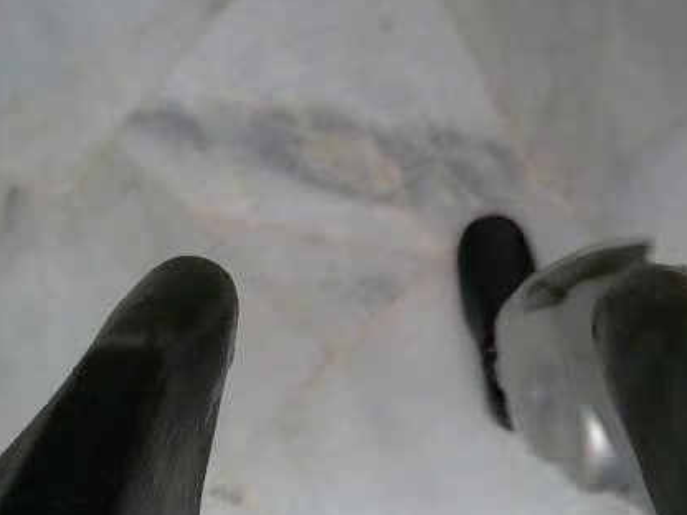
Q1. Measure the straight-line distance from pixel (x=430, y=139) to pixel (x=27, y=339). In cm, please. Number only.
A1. 46

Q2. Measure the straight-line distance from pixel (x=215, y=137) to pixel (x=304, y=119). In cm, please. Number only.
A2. 9

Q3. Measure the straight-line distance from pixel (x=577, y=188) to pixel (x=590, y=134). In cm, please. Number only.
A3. 5

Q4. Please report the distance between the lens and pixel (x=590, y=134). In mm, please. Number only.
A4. 595

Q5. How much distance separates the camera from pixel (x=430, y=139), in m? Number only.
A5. 0.62

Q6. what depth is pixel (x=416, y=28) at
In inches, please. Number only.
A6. 24

